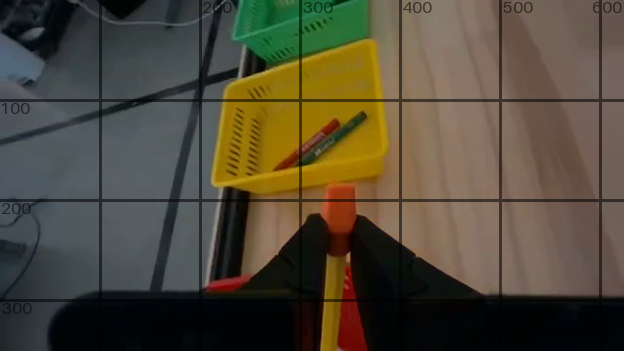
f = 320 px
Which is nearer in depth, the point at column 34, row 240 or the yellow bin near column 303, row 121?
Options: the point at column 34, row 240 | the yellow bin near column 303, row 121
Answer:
the yellow bin near column 303, row 121
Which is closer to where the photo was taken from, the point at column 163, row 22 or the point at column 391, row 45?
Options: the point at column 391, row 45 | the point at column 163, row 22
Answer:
the point at column 391, row 45
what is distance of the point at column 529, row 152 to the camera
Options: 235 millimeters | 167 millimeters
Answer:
235 millimeters
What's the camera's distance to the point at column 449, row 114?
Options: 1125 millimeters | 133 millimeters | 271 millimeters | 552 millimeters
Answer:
271 millimeters
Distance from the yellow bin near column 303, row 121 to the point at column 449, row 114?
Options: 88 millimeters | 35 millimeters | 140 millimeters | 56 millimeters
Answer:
140 millimeters
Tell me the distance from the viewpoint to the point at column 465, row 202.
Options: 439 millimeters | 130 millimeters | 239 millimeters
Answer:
239 millimeters
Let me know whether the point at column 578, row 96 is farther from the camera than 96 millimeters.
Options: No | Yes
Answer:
Yes
